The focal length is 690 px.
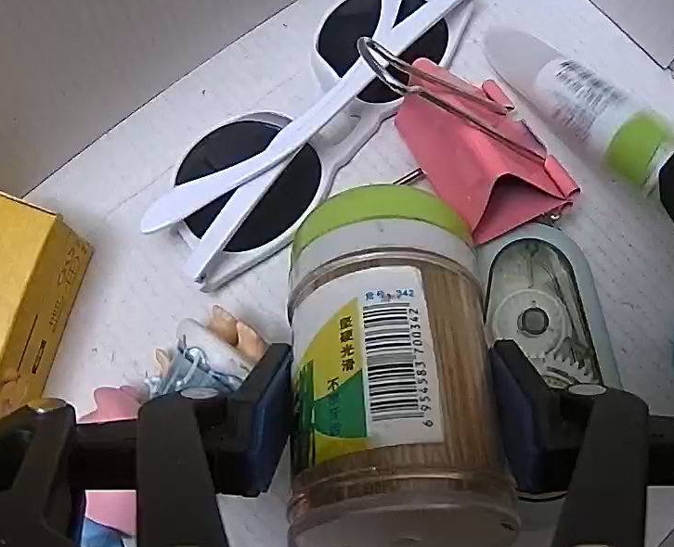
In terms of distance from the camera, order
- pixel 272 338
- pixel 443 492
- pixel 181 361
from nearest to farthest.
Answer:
pixel 443 492 → pixel 181 361 → pixel 272 338

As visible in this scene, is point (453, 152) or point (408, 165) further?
point (408, 165)

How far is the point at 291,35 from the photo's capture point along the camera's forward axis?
217 mm

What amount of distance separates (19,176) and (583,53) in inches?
7.39

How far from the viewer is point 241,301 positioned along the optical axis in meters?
0.195

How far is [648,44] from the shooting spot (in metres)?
0.214

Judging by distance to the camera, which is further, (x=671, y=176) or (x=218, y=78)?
(x=218, y=78)

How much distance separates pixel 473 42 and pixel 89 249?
0.139 metres

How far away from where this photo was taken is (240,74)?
213mm

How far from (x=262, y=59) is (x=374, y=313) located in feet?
0.383

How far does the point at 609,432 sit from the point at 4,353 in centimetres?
13.9

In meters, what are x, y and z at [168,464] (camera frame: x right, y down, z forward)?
(-0.021, 0.025, 0.085)

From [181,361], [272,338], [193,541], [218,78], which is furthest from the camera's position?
[218,78]

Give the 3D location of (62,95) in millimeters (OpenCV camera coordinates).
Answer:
(-77, -47, 179)

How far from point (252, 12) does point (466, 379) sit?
5.60 inches

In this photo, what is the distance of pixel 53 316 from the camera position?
0.182m

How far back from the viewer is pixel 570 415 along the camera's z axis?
0.106 m

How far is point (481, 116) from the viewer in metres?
0.183

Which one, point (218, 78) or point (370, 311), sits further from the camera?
point (218, 78)

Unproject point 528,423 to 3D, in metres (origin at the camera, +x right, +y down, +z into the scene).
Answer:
(0.030, 0.025, 0.107)

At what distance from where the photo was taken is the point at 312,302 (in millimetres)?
141

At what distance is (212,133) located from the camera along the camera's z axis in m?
0.205

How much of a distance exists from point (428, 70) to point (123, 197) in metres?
0.098
